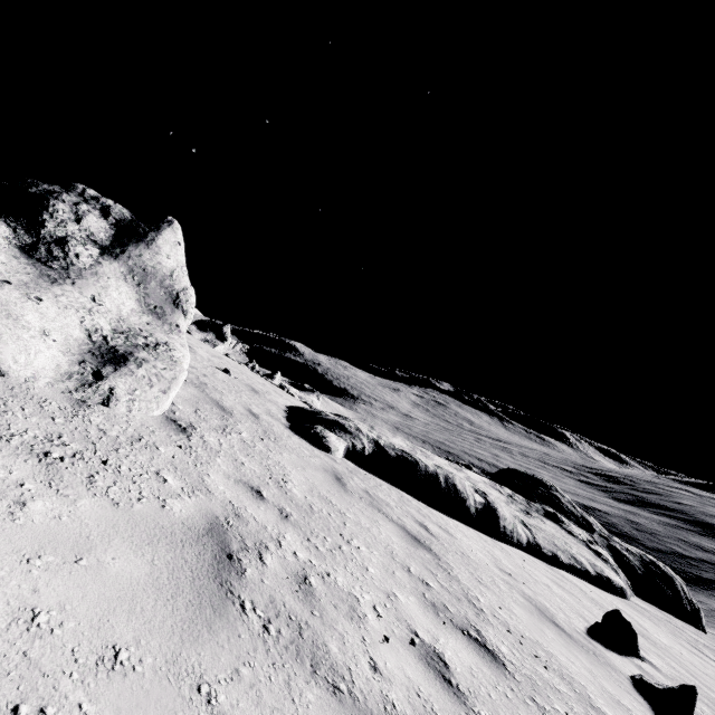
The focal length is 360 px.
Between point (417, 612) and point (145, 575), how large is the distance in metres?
2.66

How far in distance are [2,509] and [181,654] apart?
1.24 meters

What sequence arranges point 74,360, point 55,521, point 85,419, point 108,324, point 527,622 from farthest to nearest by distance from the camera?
point 527,622 > point 108,324 > point 74,360 > point 85,419 > point 55,521

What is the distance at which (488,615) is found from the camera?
455 centimetres

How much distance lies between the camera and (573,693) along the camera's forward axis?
3850mm

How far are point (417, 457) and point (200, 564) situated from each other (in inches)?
342

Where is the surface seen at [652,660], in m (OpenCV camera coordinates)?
(5.77, 5.93, 6.98)

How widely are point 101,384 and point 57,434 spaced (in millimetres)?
1160

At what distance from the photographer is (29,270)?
4301mm

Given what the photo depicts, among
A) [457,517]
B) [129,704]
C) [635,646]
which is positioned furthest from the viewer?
[457,517]

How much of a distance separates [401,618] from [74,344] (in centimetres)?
453

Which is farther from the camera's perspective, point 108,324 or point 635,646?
point 635,646

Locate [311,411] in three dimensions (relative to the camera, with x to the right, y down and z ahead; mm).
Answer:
(-1469, 1717, 11328)

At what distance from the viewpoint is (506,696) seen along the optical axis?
10.1 ft

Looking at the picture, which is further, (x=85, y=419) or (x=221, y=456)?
(x=221, y=456)

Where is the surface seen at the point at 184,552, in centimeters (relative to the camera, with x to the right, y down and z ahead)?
(-119, 134, 246)

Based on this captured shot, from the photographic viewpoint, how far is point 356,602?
10.2 ft

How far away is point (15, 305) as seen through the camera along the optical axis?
3709 mm

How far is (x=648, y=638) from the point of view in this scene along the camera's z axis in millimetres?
8820

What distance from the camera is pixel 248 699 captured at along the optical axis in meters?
1.75

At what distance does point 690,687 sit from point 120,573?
7.34 meters

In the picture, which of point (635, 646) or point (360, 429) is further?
point (360, 429)

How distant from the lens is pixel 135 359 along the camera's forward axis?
451 centimetres
